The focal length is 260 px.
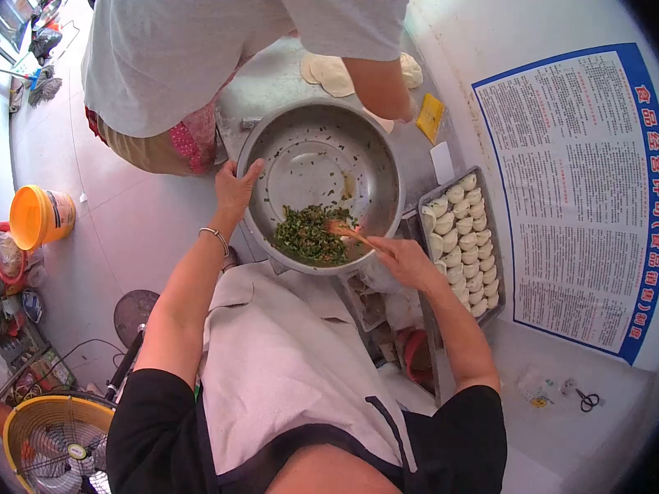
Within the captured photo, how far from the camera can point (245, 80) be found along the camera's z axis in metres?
0.516

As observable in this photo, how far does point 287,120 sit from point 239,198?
9.88 inches

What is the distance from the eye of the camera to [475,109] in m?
0.684

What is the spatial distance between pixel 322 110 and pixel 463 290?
72.8 centimetres

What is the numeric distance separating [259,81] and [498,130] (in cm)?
75.7

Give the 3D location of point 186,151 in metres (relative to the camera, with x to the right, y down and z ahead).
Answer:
(-0.273, -0.185, 0.408)

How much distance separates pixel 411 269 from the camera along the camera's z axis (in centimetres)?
41.2

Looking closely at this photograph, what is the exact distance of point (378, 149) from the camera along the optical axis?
1.982ft

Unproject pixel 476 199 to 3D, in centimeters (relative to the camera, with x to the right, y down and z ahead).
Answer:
(52.0, -16.4, 78.1)

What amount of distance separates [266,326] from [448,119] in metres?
0.919

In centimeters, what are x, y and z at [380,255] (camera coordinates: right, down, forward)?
(9.9, 1.6, 48.7)

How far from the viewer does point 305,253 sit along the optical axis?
582 mm

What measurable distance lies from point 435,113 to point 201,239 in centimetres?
82.7

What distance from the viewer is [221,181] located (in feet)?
1.354

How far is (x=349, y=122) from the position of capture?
1.937 feet

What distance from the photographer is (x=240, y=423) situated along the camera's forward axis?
17.5cm

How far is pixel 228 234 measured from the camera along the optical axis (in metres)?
0.410
